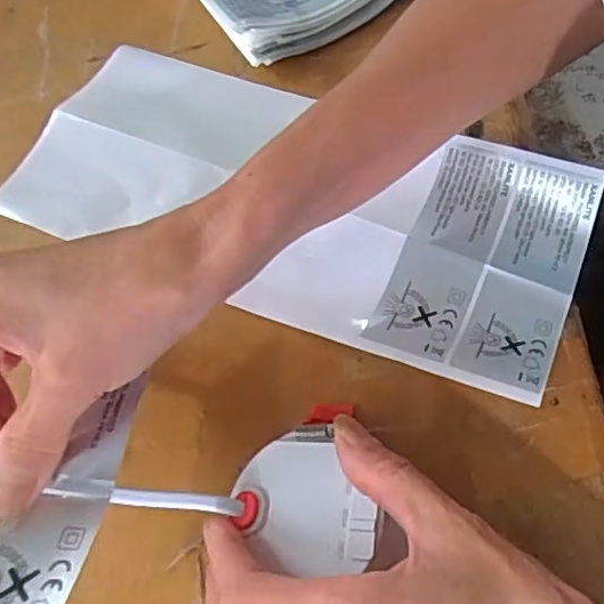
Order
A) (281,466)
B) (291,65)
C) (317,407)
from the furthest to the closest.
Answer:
1. (291,65)
2. (317,407)
3. (281,466)

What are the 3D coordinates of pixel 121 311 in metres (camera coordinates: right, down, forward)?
(-0.057, 0.002, 0.231)

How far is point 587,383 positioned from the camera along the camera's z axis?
287mm

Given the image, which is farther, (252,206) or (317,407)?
(317,407)

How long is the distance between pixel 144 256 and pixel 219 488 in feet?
0.369

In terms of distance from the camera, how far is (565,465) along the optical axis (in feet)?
0.895

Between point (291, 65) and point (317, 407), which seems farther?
point (291, 65)

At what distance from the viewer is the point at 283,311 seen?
313 millimetres

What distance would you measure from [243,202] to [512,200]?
14.9cm

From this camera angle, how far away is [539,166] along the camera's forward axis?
31.2 cm

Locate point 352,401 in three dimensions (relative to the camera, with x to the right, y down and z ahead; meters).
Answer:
(0.023, 0.043, 0.302)

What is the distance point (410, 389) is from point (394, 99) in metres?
0.127

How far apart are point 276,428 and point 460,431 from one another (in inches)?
3.11

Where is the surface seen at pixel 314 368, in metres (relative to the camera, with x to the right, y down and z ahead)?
(0.007, 0.029, 0.310)

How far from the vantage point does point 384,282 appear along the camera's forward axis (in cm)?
31.6

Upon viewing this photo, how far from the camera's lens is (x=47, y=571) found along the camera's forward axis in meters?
0.245

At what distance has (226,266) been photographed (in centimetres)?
23.9

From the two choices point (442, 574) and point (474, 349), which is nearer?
point (442, 574)

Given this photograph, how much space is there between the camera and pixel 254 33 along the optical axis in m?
0.363

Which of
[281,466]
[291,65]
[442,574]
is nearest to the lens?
[442,574]

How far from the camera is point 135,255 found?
0.772 ft

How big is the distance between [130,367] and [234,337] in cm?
8.9

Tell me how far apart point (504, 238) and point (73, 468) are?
0.206 metres
